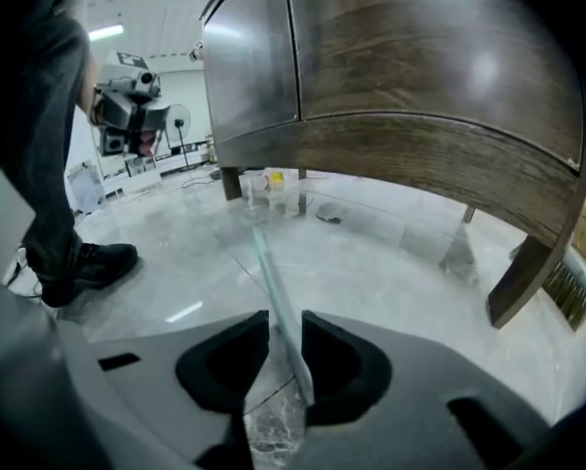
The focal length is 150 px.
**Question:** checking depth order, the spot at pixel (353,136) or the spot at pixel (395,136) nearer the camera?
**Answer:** spot at pixel (395,136)

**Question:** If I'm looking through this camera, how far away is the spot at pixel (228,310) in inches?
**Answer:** 6.8

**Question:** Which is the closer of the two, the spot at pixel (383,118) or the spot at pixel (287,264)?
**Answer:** spot at pixel (383,118)

